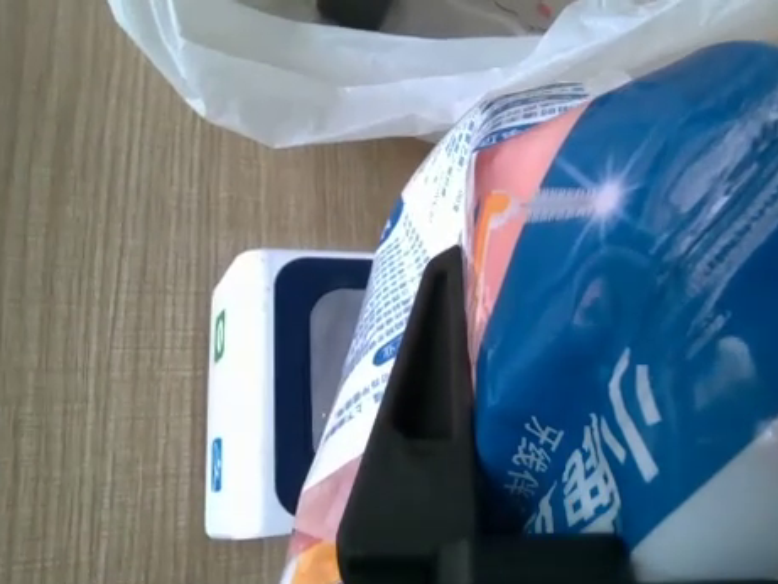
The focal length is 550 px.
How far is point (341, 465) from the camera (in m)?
0.108
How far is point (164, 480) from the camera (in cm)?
20.1
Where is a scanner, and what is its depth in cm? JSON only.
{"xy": [267, 405], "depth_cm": 17.1}
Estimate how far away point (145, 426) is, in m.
0.204
